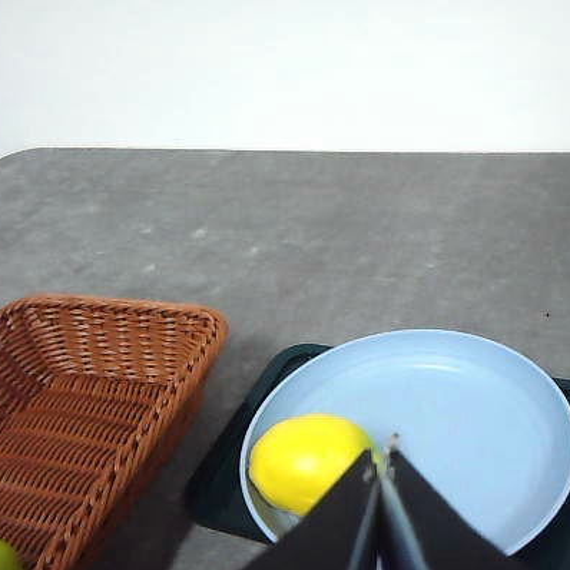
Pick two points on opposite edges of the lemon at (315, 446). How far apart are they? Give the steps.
True size ≈ 6.2 cm
Edges: (260, 493), (348, 420)
Size in the image = √((348 − 260)² + (493 − 420)²) = 114 px
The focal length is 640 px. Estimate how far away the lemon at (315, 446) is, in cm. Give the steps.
Distance from the camera = focal length × true size ÷ size in the image = 640 × 6.2 ÷ 114 = 34.8 cm
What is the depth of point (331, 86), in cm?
75.5
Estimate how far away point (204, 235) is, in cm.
67.9
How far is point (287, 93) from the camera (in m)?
0.78
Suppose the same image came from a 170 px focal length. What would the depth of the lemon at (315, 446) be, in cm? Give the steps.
Distance from the camera = focal length × true size ÷ size in the image = 170 × 6.2 ÷ 114 = 9.2 cm
